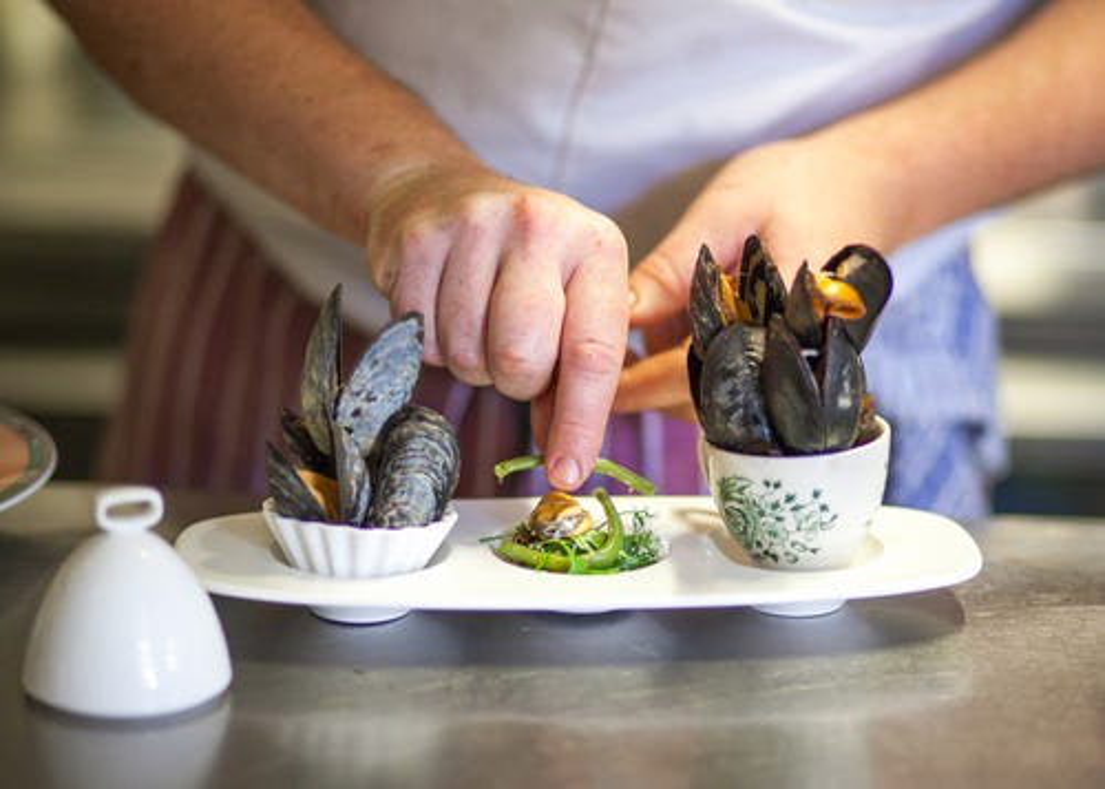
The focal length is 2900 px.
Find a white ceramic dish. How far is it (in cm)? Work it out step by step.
Pixel: (522, 588)
Edge pixels: (197, 569), (980, 562)
Span in pixels = sqrt((980 - 197)^2 + (569 - 562)^2) = 783 px
Real span ≈ 29.6 cm
Distance = focal length * real span / span in pixels = 2900 * 29.6 / 783 = 109.6 cm
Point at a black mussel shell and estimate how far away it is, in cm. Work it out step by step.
Pixel: (321, 372)
Edge pixels: (317, 447), (337, 286)
Span in pixels = sqrt((337 - 317)^2 + (447 - 286)^2) = 162 px
Real span ≈ 6.1 cm
Distance = focal length * real span / span in pixels = 2900 * 6.1 / 162 = 109.2 cm
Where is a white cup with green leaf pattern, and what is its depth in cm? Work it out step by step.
Pixel: (801, 502)
Edge pixels: (714, 502), (880, 500)
Span in pixels = sqrt((880 - 714)^2 + (502 - 500)^2) = 166 px
Real span ≈ 6.2 cm
Distance = focal length * real span / span in pixels = 2900 * 6.2 / 166 = 108.3 cm
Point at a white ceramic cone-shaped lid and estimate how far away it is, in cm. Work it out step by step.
Pixel: (127, 624)
Edge pixels: (122, 717), (131, 489)
Span in pixels = sqrt((131 - 122)^2 + (717 - 489)^2) = 228 px
Real span ≈ 7.9 cm
Distance = focal length * real span / span in pixels = 2900 * 7.9 / 228 = 100.5 cm
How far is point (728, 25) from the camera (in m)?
1.370
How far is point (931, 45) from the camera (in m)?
1.419
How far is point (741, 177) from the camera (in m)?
1.265
